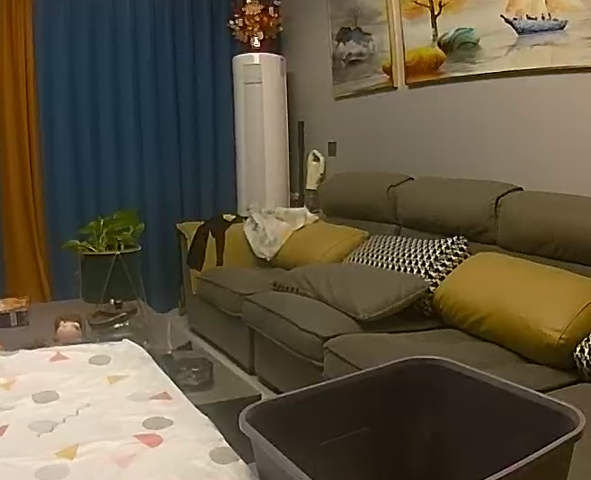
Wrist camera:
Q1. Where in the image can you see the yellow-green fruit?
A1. I don't see a yellow-green fruit.

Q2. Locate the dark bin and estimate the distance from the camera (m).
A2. (417,446), 0.55 meters

